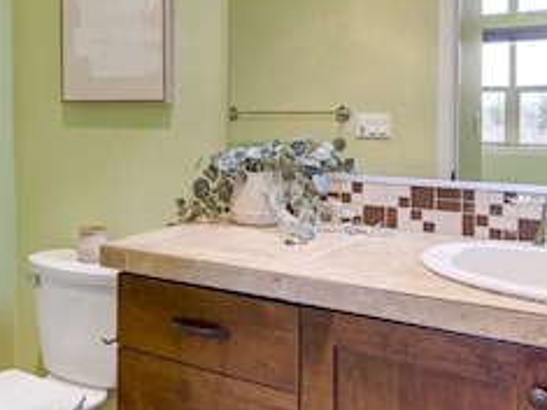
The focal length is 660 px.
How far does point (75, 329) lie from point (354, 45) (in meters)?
1.06

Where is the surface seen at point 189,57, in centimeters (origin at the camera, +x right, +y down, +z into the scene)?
(-24, -42, 186)

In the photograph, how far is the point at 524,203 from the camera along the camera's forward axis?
1591 millimetres

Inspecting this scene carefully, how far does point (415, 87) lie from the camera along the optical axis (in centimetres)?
167

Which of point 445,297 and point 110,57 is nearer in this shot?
point 445,297

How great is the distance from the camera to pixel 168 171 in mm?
1935

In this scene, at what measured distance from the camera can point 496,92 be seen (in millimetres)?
1628

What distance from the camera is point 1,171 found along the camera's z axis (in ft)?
6.95

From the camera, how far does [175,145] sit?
75.5 inches

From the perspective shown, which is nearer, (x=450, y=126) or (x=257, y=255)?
(x=257, y=255)

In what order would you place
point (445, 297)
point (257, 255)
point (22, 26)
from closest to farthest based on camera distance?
point (445, 297), point (257, 255), point (22, 26)

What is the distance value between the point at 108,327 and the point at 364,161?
0.80 m

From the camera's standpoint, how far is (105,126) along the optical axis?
200 centimetres

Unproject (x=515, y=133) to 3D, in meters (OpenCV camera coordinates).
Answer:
(0.49, -0.17, 1.62)

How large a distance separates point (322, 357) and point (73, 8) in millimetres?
1343

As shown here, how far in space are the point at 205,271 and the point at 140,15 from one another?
3.10 ft

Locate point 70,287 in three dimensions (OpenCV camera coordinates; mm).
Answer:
(-568, 235, 1818)

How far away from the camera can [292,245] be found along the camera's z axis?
1.48 metres

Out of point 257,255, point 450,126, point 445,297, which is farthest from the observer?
point 450,126

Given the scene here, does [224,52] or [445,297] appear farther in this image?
[224,52]

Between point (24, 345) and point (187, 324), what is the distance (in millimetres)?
1186

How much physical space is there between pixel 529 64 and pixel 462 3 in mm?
192

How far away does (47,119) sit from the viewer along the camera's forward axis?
210 cm
